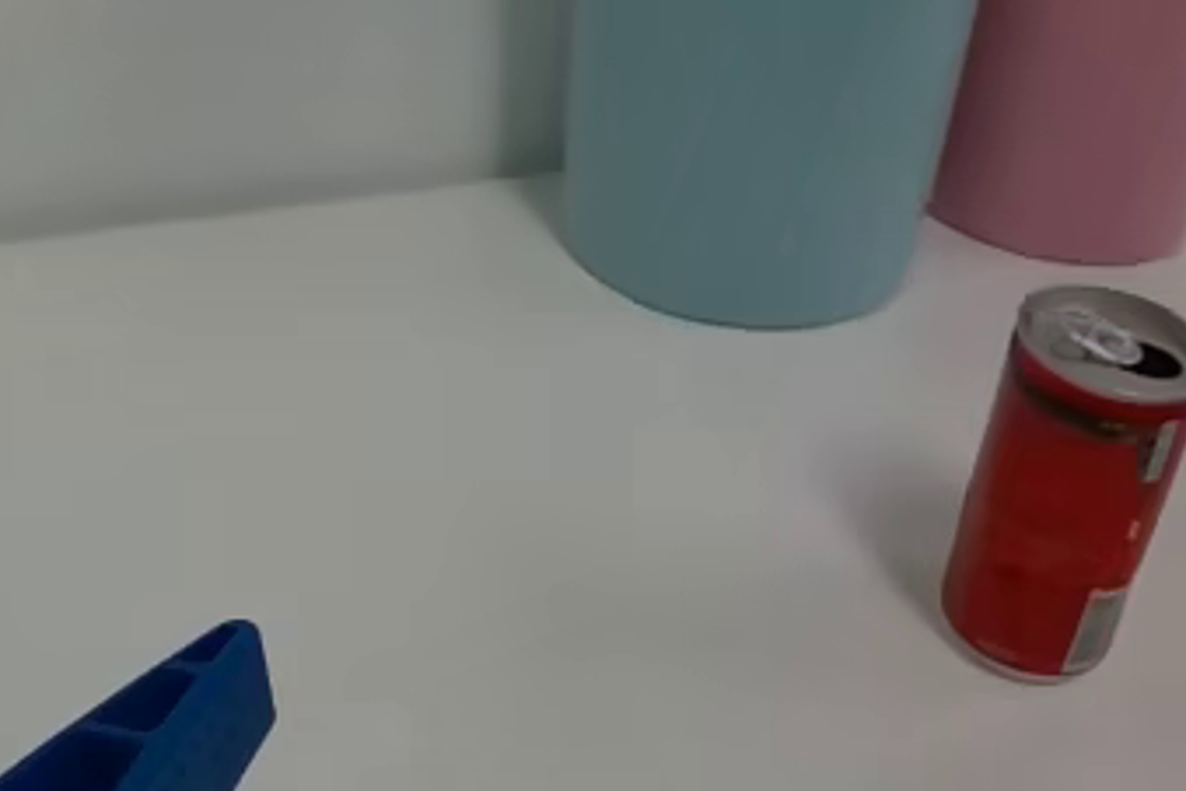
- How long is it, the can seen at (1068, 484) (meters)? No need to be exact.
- about 0.11 m
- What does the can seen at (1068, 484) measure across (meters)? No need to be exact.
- about 0.05 m
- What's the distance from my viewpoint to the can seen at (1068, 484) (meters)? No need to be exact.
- about 0.36 m
